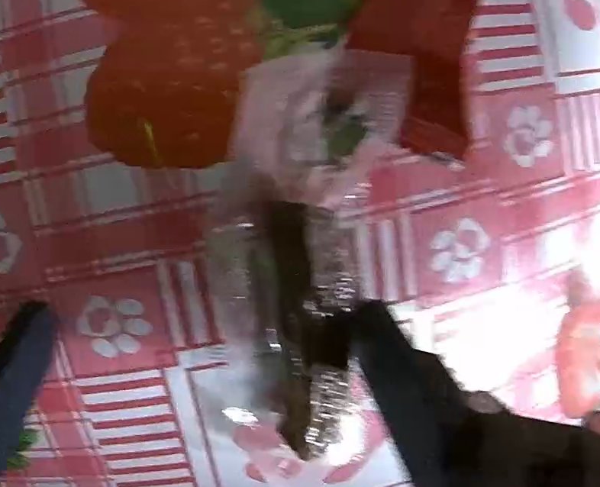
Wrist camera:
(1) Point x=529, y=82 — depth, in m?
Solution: Its depth is about 0.126 metres.
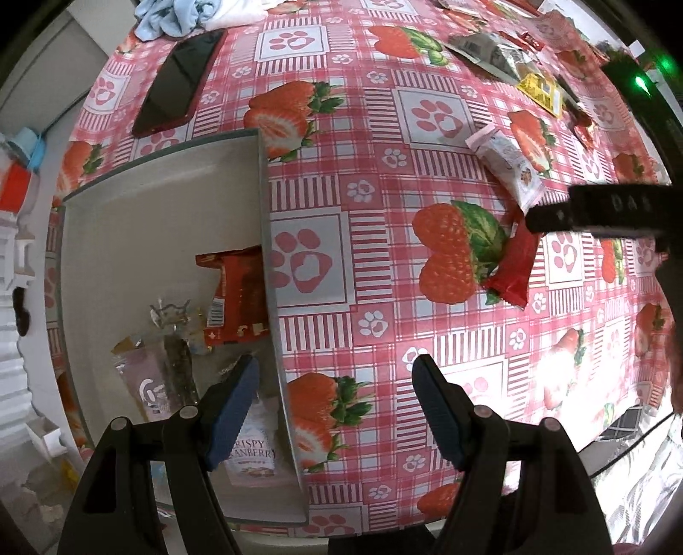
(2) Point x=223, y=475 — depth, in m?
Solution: Its depth is about 0.165 metres.
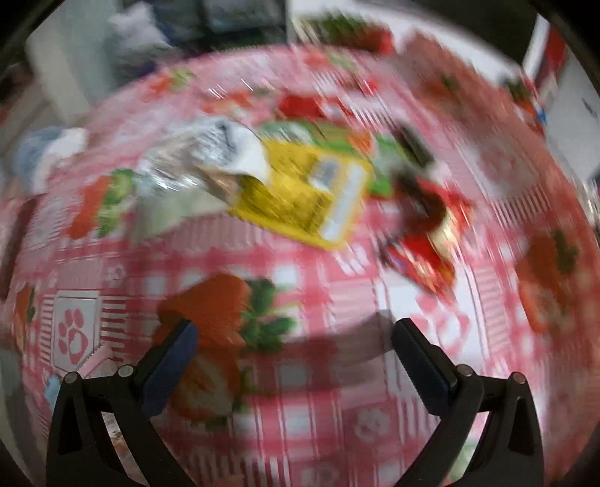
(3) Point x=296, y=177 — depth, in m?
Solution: Its depth is about 0.145 metres.
